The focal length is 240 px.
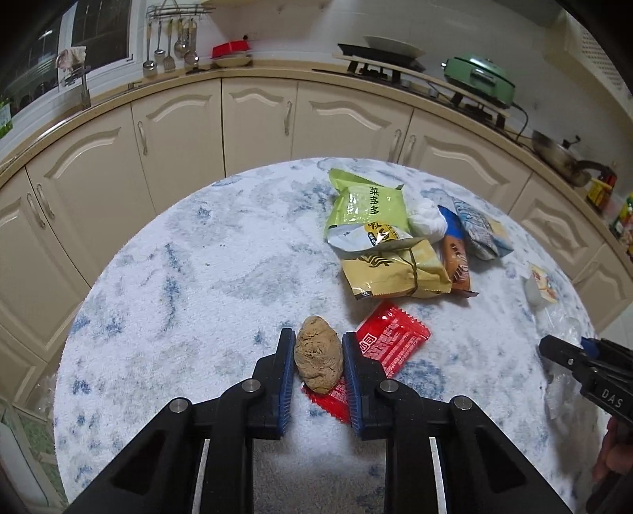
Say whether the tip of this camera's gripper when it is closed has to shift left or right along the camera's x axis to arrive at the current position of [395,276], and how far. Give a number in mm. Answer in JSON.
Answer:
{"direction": "right", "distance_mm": 47}

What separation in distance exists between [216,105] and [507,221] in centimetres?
119.2

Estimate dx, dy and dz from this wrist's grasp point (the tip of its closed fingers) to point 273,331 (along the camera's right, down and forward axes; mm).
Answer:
(-28, -3, 27)

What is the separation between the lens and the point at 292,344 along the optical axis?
0.115 m

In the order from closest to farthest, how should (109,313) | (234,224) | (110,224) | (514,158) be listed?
(109,313) < (234,224) < (514,158) < (110,224)

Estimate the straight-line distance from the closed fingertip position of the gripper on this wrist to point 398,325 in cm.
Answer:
4.9

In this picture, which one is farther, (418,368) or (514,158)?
(514,158)

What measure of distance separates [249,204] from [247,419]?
0.215 meters

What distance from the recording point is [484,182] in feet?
2.102

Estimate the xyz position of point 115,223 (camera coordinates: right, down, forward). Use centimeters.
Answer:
(-82.7, -23.4, 77.0)

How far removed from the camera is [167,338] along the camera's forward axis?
0.141 meters

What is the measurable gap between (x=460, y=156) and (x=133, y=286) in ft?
2.782

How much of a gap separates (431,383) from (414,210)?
0.494 ft

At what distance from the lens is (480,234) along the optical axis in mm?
209

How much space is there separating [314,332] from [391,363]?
0.163 ft

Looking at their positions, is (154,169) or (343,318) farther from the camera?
(154,169)

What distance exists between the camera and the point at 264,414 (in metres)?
0.071

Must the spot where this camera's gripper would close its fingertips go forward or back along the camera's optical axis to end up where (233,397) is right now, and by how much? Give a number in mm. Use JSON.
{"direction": "back", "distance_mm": 57}

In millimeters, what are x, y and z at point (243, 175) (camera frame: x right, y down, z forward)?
(-91, -127, 278)

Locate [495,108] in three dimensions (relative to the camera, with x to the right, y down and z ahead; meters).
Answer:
(0.578, -0.567, 0.532)

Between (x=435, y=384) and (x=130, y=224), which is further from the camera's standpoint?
(x=130, y=224)

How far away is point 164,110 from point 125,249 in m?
0.923

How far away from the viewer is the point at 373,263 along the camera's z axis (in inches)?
6.32

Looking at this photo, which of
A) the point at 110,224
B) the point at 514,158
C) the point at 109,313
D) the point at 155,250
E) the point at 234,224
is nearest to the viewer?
the point at 109,313

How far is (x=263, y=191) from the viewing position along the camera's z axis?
0.258 meters

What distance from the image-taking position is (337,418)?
0.122 metres

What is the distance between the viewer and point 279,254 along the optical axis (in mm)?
201
